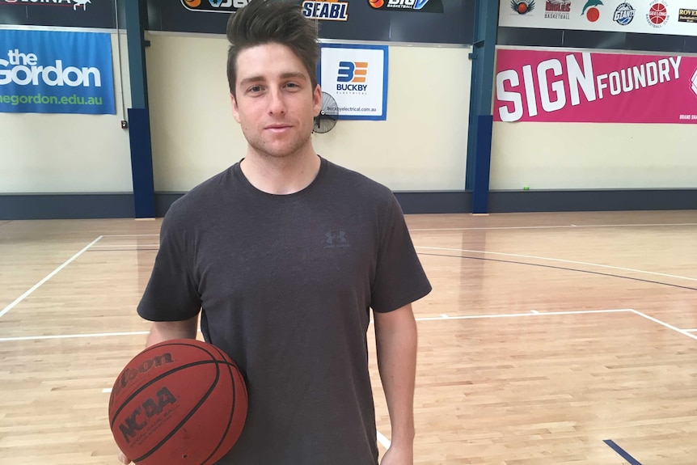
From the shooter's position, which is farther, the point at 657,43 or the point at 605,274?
the point at 657,43

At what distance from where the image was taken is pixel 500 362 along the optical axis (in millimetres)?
3123

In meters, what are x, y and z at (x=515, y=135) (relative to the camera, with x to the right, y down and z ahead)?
(2.93, -1.70, 8.88)

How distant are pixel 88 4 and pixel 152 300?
8005mm

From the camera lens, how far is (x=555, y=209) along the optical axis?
29.7 feet

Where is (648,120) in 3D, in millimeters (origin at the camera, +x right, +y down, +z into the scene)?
(5458, -2033, 9203)

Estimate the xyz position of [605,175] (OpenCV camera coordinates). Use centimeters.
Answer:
(470, -105, 925)

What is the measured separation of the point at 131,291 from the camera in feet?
14.3

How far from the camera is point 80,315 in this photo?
3.80m

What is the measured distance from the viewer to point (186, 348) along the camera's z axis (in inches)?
42.6

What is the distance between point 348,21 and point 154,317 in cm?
790

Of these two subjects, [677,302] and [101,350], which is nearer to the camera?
[101,350]

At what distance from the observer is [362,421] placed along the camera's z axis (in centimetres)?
108

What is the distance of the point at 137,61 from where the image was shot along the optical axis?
7340mm

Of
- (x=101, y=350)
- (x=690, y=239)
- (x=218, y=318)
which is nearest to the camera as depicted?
(x=218, y=318)

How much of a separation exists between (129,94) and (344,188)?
7.78 m

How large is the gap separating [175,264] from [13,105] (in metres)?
8.05

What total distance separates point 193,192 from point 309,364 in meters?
0.42

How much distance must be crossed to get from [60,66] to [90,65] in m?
0.42

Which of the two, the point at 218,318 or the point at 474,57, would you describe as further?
the point at 474,57

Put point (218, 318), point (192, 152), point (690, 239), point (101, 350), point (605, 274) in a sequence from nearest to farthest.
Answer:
point (218, 318)
point (101, 350)
point (605, 274)
point (690, 239)
point (192, 152)

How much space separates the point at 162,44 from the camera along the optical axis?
775cm

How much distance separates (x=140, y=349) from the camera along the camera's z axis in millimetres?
3246
